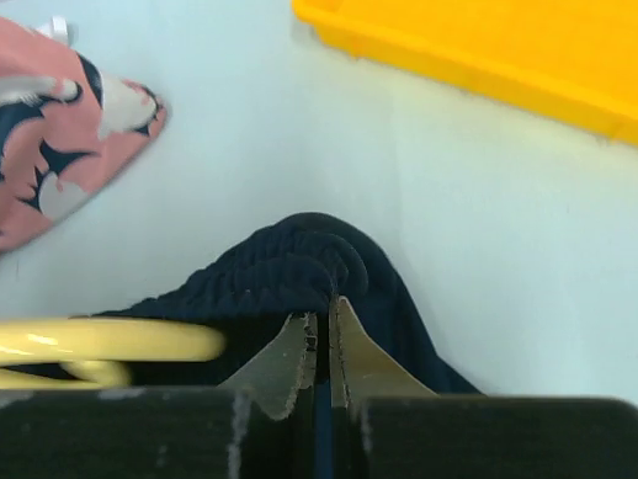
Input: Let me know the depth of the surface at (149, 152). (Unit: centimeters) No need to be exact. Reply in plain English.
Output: 53 centimetres, roughly.
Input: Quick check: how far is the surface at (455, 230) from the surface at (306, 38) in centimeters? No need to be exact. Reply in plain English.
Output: Close to 26 centimetres.
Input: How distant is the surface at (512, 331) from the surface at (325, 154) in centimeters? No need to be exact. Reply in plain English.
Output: Just about 23 centimetres.
